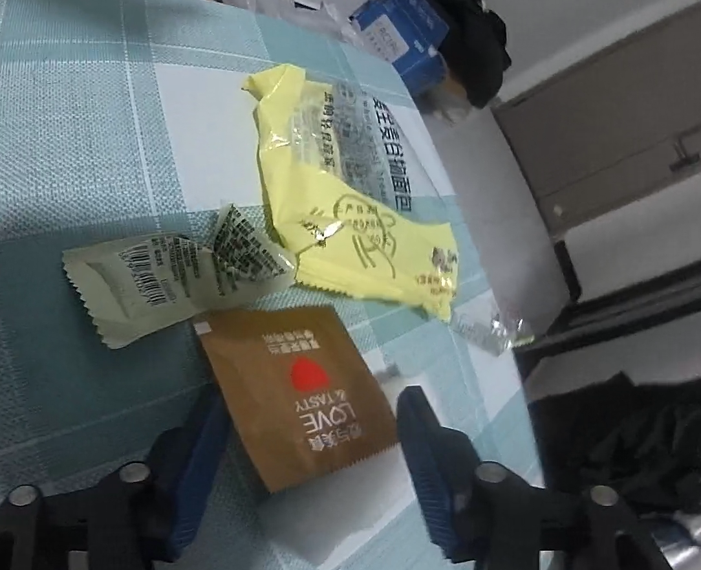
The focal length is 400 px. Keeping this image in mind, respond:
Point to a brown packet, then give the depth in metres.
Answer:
[299,392], 0.117 metres

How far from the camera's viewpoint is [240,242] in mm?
118

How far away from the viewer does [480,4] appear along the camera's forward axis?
0.892 m

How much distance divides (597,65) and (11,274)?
2.467 metres

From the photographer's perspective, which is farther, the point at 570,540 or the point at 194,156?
the point at 194,156

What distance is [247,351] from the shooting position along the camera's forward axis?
0.117m

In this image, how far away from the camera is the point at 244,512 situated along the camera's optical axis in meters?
0.108

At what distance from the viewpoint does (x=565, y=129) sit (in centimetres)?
188.4

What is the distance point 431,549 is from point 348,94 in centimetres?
22.6

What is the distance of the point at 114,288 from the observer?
9.6 centimetres

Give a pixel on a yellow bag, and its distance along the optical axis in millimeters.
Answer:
(345, 204), 170 millimeters

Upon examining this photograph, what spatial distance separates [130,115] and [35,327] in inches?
3.27

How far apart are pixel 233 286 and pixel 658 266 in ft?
7.590

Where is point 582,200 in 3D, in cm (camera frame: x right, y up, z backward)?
(130.0, 46.5, -191.7)

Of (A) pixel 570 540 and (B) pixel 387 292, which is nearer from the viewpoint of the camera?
(A) pixel 570 540

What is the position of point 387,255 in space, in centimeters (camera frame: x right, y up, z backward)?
(1.5, 1.2, -16.5)

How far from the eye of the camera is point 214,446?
3.62 inches

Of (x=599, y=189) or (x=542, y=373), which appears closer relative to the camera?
(x=542, y=373)

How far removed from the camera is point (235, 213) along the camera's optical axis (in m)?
0.119

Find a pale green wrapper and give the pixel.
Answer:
(170, 282)
